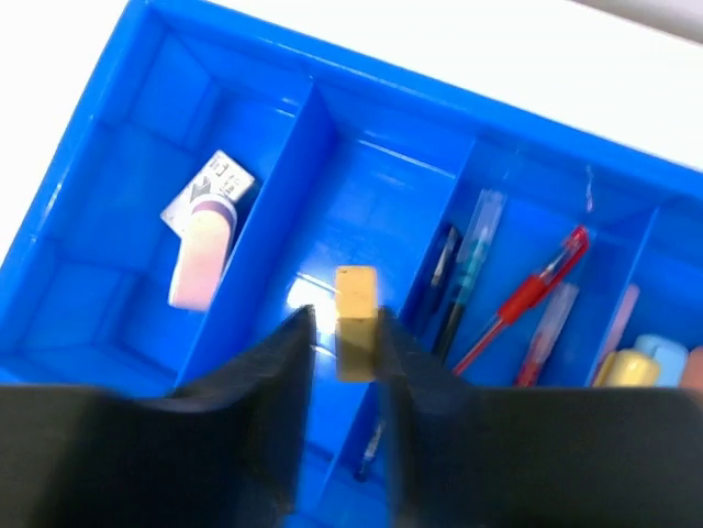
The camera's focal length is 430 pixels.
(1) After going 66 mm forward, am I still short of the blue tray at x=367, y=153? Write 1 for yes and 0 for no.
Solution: 1
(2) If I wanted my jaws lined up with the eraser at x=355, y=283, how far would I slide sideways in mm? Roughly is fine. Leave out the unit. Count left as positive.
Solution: -4
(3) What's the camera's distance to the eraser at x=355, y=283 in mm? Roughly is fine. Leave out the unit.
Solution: 140
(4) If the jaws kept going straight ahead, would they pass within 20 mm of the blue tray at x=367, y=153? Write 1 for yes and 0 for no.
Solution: 0
